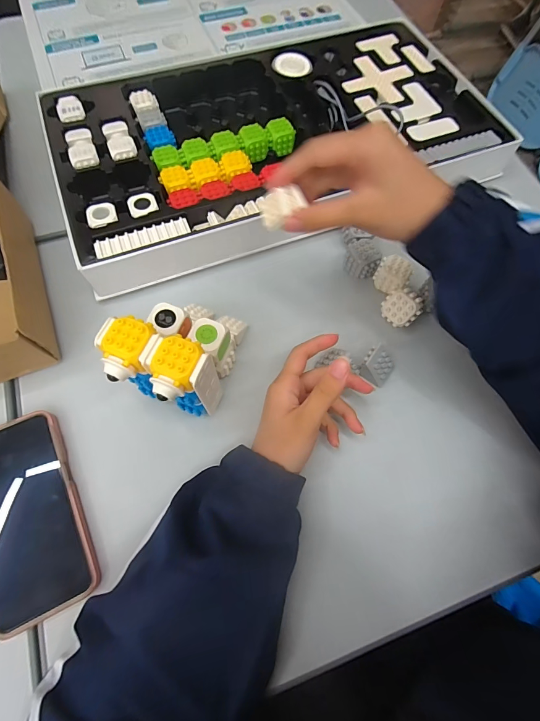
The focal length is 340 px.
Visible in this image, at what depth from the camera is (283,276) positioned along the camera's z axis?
0.400 m

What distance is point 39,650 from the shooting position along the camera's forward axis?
0.273 m

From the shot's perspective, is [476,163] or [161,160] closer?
[161,160]

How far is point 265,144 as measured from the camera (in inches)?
17.23

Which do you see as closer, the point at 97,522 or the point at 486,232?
the point at 486,232

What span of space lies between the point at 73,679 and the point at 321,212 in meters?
0.360

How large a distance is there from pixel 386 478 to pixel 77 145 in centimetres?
50.3

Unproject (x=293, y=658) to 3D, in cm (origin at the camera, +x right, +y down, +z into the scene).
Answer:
(1.7, 22.5, 26.0)

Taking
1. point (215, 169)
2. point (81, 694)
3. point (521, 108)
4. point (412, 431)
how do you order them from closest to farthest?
point (81, 694)
point (412, 431)
point (215, 169)
point (521, 108)

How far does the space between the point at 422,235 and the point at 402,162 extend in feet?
0.171

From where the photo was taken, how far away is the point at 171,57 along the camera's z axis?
21.32 inches

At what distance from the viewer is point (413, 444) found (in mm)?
347

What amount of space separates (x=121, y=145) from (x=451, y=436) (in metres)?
0.490

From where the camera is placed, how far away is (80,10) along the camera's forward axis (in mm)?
584

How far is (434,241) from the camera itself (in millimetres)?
247

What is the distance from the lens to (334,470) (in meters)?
0.333

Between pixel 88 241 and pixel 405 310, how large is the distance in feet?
1.097

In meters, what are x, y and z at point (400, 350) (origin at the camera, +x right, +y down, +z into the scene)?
(0.140, -0.010, 0.371)

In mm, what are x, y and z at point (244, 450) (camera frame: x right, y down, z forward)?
(-22, 78, 300)

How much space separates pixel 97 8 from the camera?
587mm

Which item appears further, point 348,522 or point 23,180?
point 23,180

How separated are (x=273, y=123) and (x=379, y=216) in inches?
11.34

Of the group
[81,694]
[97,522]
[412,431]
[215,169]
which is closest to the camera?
[81,694]
